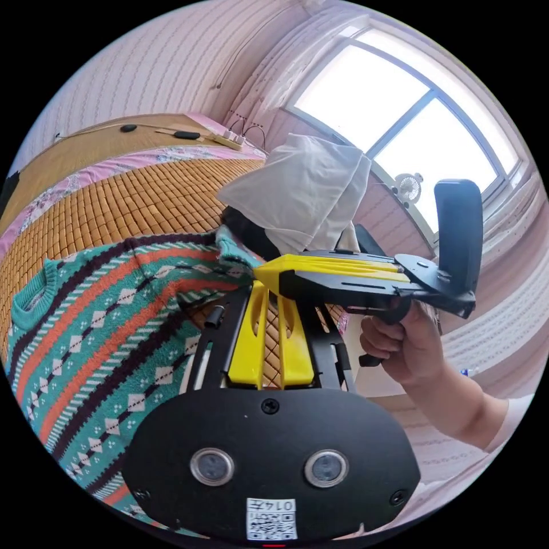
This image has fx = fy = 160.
camera to point x=310, y=373 distance pls
[m] roughly 0.062 metres
Point x=233, y=362 further away than point x=156, y=333? no
Let me check the distance from point x=253, y=295 to point x=310, y=373. [m] roughly 0.061 metres
Who's farther from the camera here, point x=253, y=295 or point x=283, y=410? point x=253, y=295
Now find how far point x=318, y=396 is from point x=283, y=410. [m] roughly 0.013 metres
